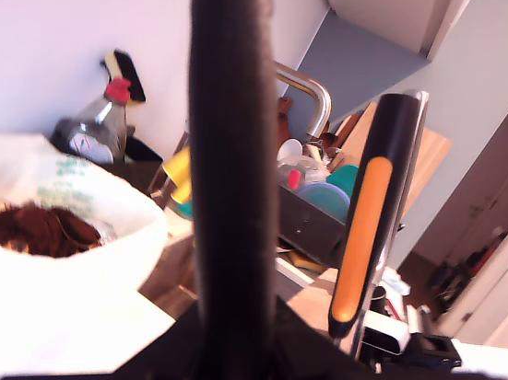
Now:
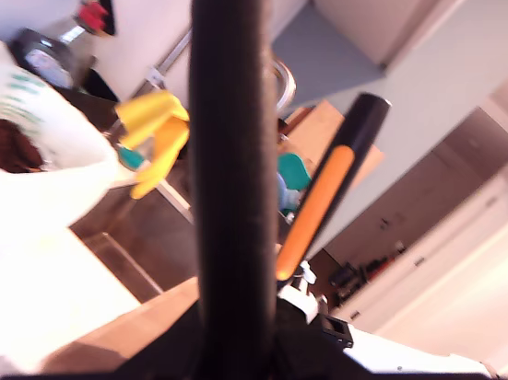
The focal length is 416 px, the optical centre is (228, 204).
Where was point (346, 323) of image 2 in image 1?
[449, 338]
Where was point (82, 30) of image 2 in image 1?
[113, 105]
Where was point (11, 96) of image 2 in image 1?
[61, 182]
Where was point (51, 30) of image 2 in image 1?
[87, 113]
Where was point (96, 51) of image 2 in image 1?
[131, 120]
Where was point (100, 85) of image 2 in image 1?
[144, 149]
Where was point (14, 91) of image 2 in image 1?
[63, 177]
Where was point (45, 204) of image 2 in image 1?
[103, 279]
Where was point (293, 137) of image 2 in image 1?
[346, 147]
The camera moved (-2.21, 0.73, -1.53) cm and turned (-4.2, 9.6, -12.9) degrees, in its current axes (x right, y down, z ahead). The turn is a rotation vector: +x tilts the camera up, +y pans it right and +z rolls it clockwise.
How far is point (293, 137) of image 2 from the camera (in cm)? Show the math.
Same point in image 1: (346, 147)
Lens distortion: small
Without the rotation = (346, 147) rotated by (4.2, -9.6, 12.9) degrees = (288, 138)
Parallax in x = 288 − 293 = -5 px, too small to triangulate
Depth by eye ≈ 168.5 cm
